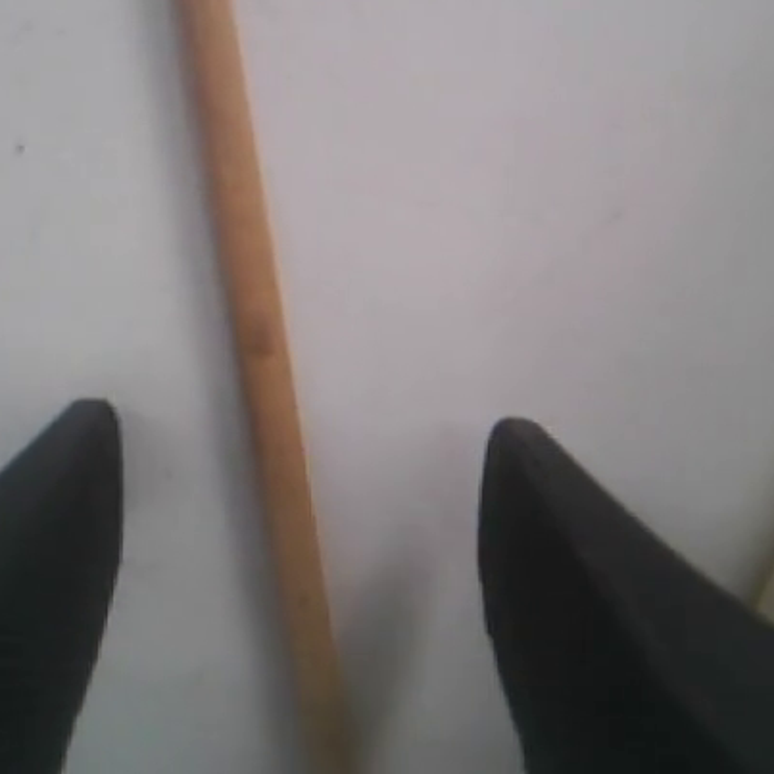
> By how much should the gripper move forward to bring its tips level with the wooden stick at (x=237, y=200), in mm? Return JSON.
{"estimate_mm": 12}
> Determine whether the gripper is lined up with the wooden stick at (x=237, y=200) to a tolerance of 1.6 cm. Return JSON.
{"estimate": false}
